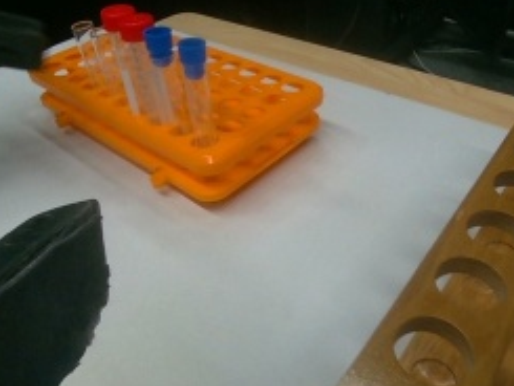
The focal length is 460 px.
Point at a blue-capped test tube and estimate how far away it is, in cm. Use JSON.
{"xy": [194, 45], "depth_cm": 25.2}
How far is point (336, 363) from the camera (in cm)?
22.3
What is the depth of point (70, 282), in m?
0.073
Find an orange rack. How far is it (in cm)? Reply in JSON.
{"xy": [263, 99], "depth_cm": 33.6}
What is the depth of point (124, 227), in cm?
30.5
